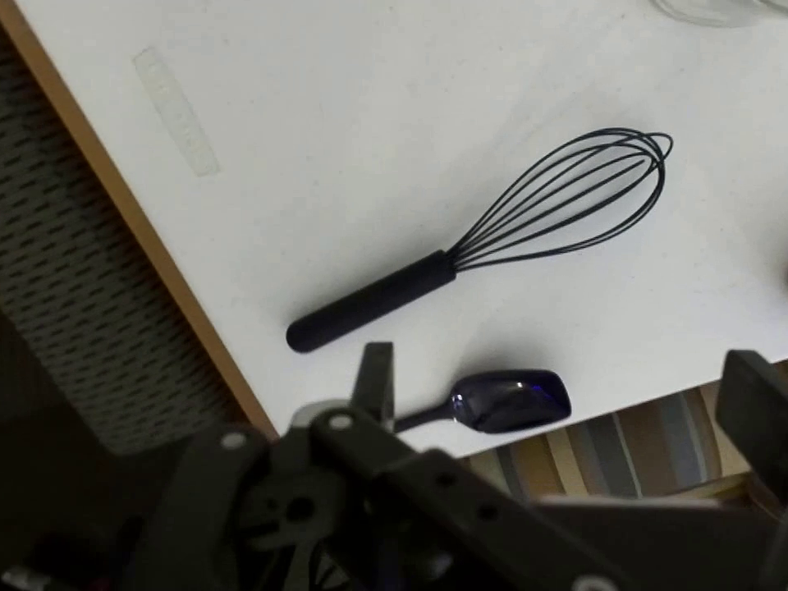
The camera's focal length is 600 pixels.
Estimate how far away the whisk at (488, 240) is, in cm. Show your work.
True size ≈ 27.4 cm
Endpoints: (287, 341), (671, 149)
Size in the image = √((671 − 287)² + (341 − 149)²) = 429 px
Depth = focal length × true size / size in the image = 600 × 27.4 / 429 = 38.3 cm
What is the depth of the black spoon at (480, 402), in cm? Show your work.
True size ≈ 4.4 cm
Endpoints: (479, 373), (483, 432)
Size in the image = √((483 − 479)² + (432 − 373)²) = 59 px
Depth = focal length × true size / size in the image = 600 × 4.4 / 59 = 44.7 cm
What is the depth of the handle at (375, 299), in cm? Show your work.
True size ≈ 12.4 cm
Endpoints: (288, 343), (452, 262)
Size in the image = √((452 − 288)² + (343 − 262)²) = 183 px
Depth = focal length × true size / size in the image = 600 × 12.4 / 183 = 40.7 cm
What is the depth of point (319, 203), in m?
0.383
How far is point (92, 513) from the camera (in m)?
1.397
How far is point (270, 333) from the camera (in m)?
0.421
